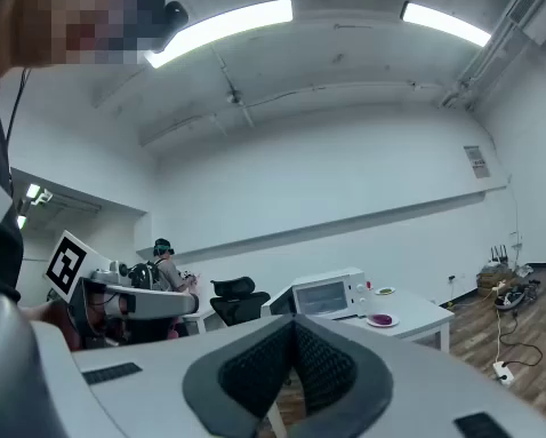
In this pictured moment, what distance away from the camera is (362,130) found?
2.039 meters

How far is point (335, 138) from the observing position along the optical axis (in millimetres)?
2098

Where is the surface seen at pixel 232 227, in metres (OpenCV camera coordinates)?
(-0.513, 0.098, 2.178)

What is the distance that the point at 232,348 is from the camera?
6.1 cm

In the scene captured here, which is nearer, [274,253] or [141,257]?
[274,253]

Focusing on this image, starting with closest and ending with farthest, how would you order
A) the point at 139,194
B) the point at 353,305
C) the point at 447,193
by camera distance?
the point at 353,305
the point at 447,193
the point at 139,194

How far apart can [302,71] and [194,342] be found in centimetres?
259.0

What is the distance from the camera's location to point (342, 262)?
190.9 centimetres

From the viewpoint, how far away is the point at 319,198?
1994mm

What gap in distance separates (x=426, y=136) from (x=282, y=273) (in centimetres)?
284.7

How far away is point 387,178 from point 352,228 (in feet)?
2.554

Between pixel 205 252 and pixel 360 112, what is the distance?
2954 millimetres

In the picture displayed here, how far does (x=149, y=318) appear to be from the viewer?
0.152 meters

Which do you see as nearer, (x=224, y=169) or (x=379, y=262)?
(x=379, y=262)

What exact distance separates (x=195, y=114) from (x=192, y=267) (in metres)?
2.084

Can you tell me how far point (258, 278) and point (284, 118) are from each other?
2238 millimetres

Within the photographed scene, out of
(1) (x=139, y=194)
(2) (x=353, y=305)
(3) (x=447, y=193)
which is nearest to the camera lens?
(2) (x=353, y=305)

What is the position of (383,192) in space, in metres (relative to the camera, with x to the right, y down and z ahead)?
(1.322, -0.339, 1.827)

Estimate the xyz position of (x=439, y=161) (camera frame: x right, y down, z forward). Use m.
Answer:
(2.277, -0.858, 1.712)

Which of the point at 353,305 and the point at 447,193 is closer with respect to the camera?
the point at 353,305

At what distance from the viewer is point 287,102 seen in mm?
2116

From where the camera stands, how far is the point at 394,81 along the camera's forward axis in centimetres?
162.4

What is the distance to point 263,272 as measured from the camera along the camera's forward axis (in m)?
2.107
